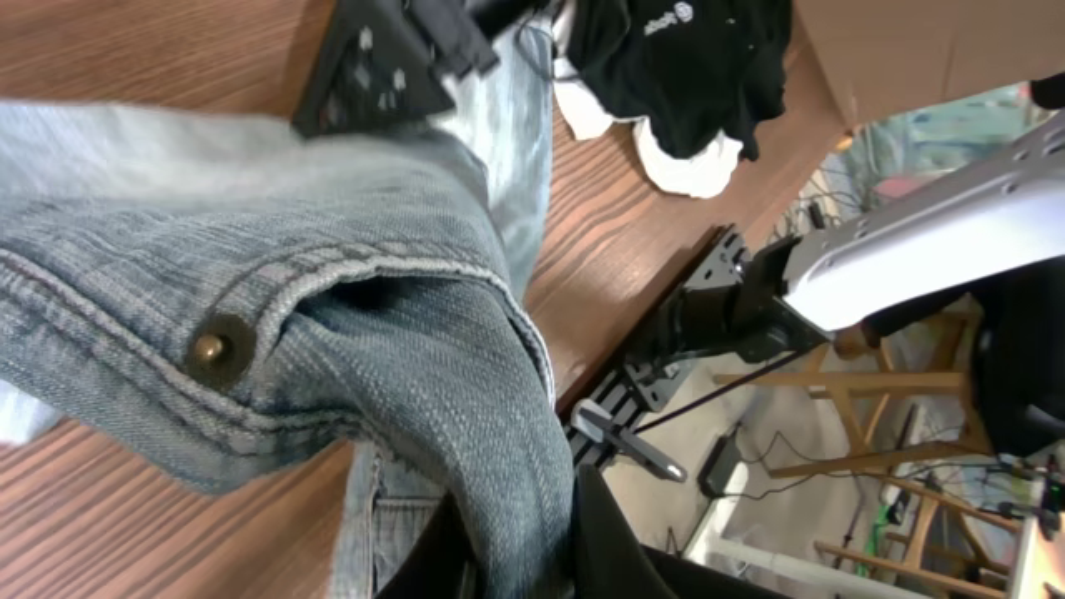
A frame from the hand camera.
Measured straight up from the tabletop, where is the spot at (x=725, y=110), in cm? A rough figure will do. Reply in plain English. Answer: Its height is 2 cm.
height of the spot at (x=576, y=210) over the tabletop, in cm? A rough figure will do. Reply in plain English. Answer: It's 0 cm up.
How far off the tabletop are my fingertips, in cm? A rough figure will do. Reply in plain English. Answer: I'd estimate 30 cm.
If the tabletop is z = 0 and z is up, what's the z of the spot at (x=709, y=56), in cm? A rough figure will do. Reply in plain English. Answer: Its height is 2 cm.
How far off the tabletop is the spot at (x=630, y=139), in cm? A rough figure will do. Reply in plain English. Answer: Its height is 0 cm.
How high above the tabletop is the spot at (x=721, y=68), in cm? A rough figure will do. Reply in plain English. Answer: It's 2 cm up.
